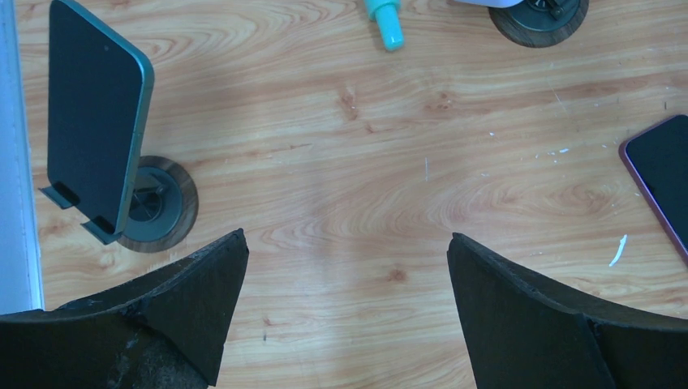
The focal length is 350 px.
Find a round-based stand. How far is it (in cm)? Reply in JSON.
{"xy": [538, 22], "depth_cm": 32.5}
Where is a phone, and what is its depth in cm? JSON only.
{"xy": [653, 153], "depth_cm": 32.1}
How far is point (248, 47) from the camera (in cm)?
34.4
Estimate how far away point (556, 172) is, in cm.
33.0
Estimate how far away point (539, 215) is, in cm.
32.9
